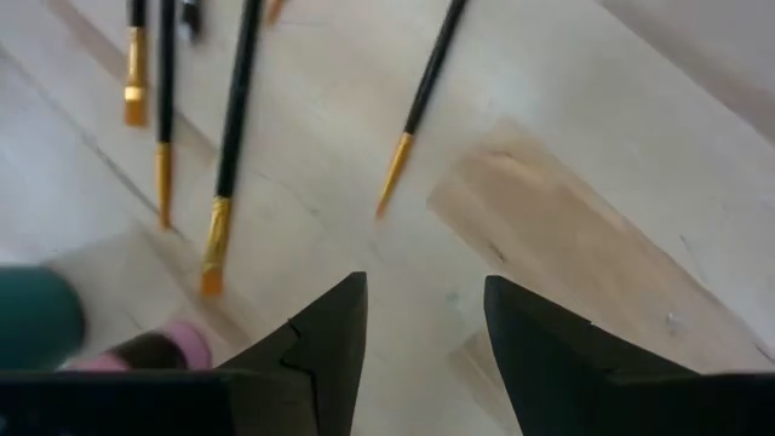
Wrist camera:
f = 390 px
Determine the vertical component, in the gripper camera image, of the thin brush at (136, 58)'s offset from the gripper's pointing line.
Up by 65mm.
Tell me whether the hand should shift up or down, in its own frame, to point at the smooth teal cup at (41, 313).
Down.
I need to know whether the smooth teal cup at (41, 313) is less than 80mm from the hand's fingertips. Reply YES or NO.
NO.
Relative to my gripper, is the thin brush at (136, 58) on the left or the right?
Left.
